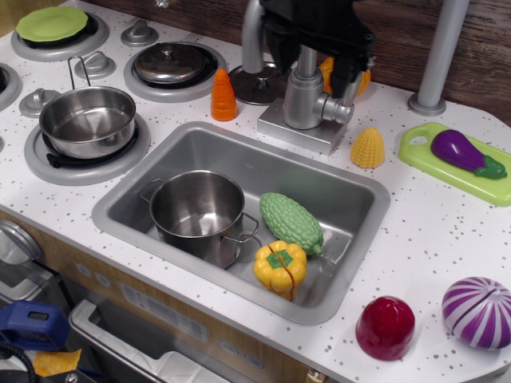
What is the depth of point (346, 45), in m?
0.352
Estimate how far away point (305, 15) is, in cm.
34.3
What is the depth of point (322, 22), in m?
0.343
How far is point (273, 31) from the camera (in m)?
0.379
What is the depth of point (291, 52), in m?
0.421
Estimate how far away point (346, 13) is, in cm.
35.2
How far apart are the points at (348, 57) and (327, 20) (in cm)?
3.0
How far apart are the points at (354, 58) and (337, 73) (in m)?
0.018
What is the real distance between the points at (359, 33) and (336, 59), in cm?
2.5
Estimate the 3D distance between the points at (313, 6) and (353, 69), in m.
0.058
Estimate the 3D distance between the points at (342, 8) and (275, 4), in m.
0.050
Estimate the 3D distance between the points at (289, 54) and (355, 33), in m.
0.089
